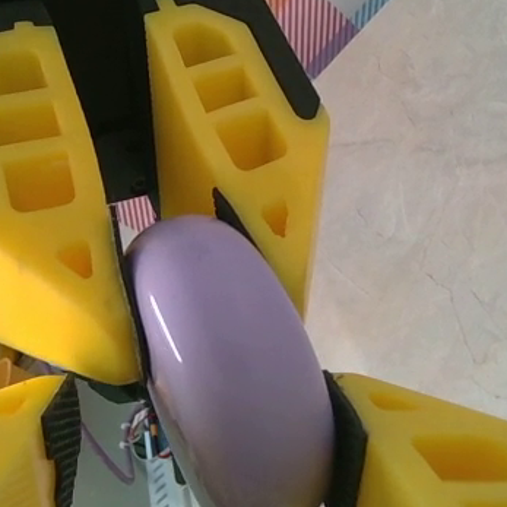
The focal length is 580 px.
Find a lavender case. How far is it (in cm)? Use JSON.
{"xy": [230, 376], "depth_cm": 7.1}
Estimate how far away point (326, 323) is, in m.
0.519
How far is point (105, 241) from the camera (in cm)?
8.5
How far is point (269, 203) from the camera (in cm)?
9.2
